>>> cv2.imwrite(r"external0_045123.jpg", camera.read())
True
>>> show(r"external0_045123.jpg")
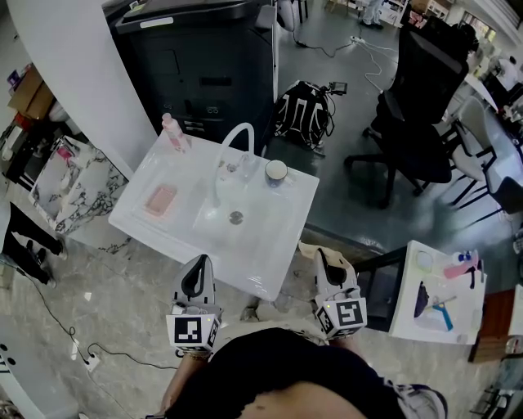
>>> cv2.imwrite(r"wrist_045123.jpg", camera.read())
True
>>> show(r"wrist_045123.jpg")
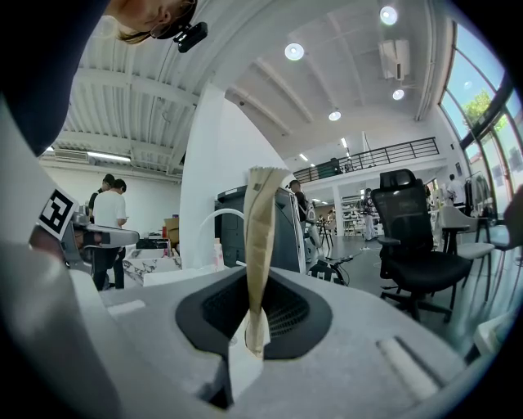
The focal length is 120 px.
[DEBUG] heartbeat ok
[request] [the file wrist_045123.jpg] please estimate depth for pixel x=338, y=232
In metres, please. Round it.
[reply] 4.6 m
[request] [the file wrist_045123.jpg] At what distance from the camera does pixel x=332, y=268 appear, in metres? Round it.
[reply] 0.8 m
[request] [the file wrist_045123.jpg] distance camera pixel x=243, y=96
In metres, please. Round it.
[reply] 3.8 m
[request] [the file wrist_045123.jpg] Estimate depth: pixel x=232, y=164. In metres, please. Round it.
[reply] 2.1 m
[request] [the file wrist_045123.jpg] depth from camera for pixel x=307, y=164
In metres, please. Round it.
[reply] 6.1 m
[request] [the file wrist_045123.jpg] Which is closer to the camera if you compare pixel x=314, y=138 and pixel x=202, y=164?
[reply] pixel x=202, y=164
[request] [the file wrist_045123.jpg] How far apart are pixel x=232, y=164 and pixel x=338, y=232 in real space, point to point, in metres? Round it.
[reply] 4.8 m
